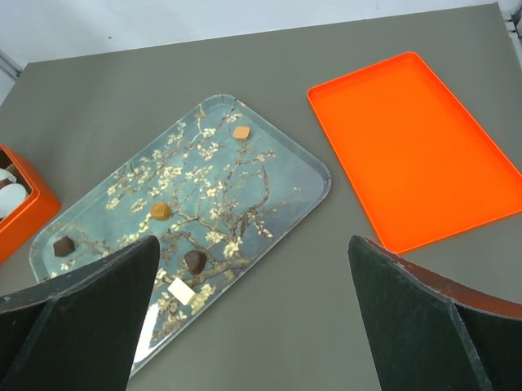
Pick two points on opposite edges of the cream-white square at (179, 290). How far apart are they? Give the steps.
Actual size ≈ 3.6 cm
Edges: (172, 283), (191, 300)
Size in pixels = √((191 - 172)² + (300 - 283)²) = 25 px
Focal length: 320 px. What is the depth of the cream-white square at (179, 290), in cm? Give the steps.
Distance = focal length · actual size / size in pixels = 320 · 3.6 / 25 = 46.1 cm
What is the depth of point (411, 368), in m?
0.09
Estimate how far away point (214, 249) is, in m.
0.47
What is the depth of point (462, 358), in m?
0.07
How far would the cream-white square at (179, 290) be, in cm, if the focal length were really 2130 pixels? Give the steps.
Distance = focal length · actual size / size in pixels = 2130 · 3.6 / 25 = 306.7 cm
